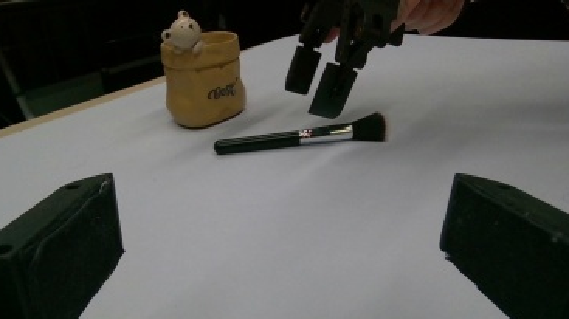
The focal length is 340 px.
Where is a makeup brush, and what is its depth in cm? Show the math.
Location: (368, 129)
Endpoints: (218, 140), (385, 127)
Span in pixels = √((385 − 218)² + (140 − 127)²) = 168 px
True span ≈ 14.3 cm
Depth = focal length × true span ÷ span in pixels = 340 × 14.3 ÷ 168 = 28.9 cm
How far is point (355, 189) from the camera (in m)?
0.235
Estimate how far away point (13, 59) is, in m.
1.389
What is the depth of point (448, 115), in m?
0.319
